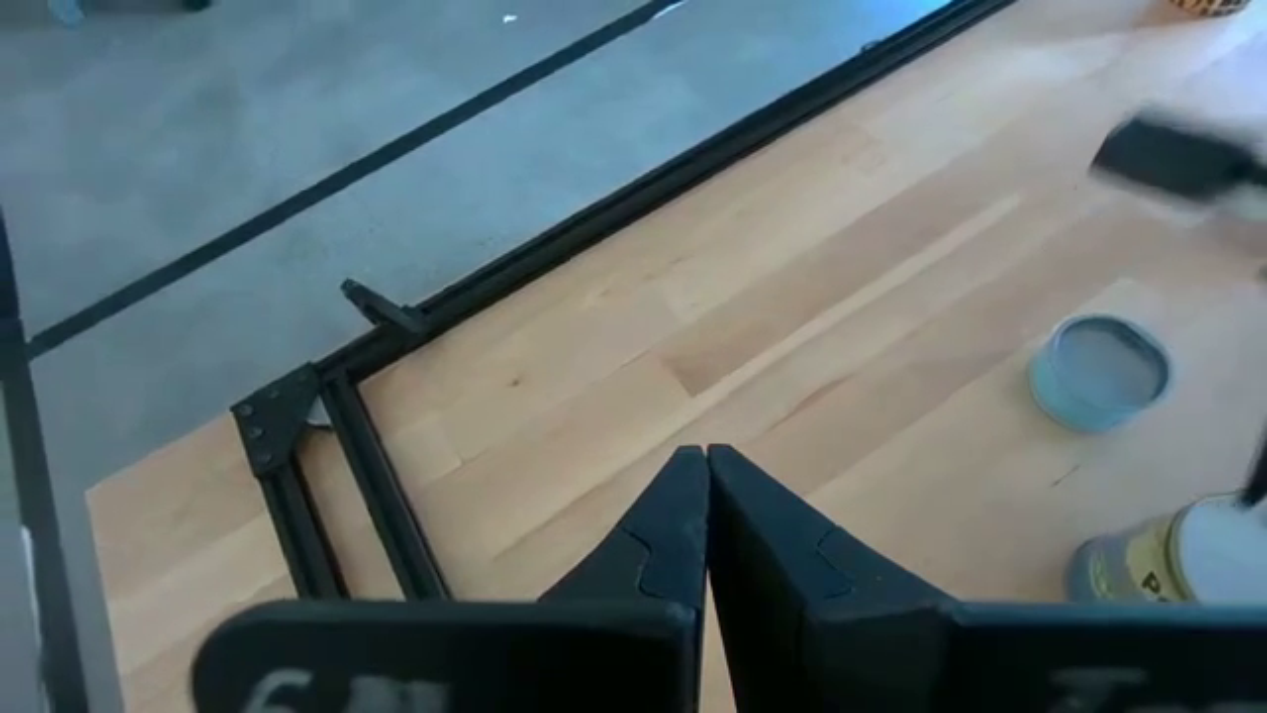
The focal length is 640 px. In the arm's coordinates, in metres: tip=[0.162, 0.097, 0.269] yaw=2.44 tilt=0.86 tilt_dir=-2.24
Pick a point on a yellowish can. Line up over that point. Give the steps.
Yellowish can: at (1176, 557)
Going straight down, the gripper lands at: (677, 646)
Error right in the image ≈ 0.208 m
Error up in the image ≈ 0.023 m
Image right, in the arm's axes = (cos(yaw), sin(yaw)) = (cos(2.44), sin(2.44)) = (-0.764, 0.645)
Image up, in the arm's axes = (-sin(yaw), cos(yaw)) = (-0.645, -0.764)
Move = error right × image right + error up × image up = 0.208 × (-0.764, 0.645) + 0.023 × (-0.645, -0.764) = (-0.174, 0.117) m
Target = tip + move = (0.162, 0.097) + (-0.174, 0.117) = (-0.012, 0.214) m
Distance to move = √((-0.174)² + 0.117²) = 0.210 m
Lined up to begin with (within 0.02 m)? 0.210 ≥ 0.02, so no
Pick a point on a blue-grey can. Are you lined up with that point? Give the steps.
Blue-grey can: at (1099, 371)
Going straight down, the gripper lands at: (677, 646)
Error right in the image ≈ 0.255 m
Error up in the image ≈ 0.145 m
Image right, in the arm's axes = (cos(yaw), sin(yaw)) = (cos(2.44), sin(2.44)) = (-0.764, 0.645)
Image up, in the arm's axes = (-sin(yaw), cos(yaw)) = (-0.645, -0.764)
Move = error right × image right + error up × image up = 0.255 × (-0.764, 0.645) + 0.145 × (-0.645, -0.764) = (-0.288, 0.054) m
Target = tip + move = (0.162, 0.097) + (-0.288, 0.054) = (-0.126, 0.151) m
Distance to move = √((-0.288)² + 0.054²) = 0.293 m
Lined up (within 0.02 m)? 0.293 ≥ 0.02, so no
